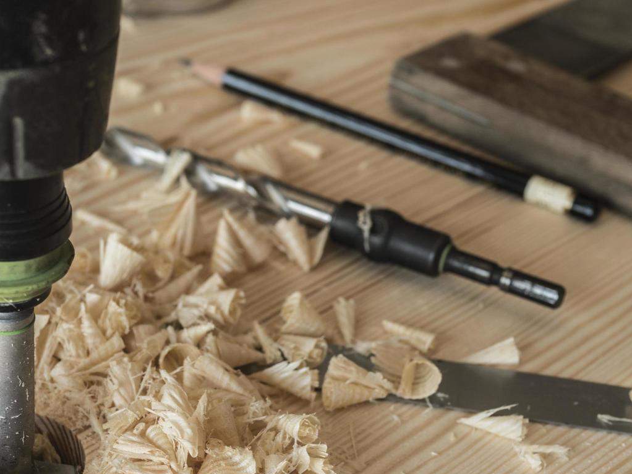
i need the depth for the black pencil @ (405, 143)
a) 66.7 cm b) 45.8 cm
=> b
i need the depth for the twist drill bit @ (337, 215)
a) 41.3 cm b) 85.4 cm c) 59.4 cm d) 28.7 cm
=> a
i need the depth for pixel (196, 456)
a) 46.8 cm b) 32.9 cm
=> b
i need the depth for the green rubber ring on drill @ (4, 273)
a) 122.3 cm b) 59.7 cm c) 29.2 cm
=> c
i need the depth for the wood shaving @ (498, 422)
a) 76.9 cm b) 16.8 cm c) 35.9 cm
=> c
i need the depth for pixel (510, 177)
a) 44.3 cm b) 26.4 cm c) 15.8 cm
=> a
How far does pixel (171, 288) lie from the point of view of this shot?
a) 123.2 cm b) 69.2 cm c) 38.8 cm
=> c
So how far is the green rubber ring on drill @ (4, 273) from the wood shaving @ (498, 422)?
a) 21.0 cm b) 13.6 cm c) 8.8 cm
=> b
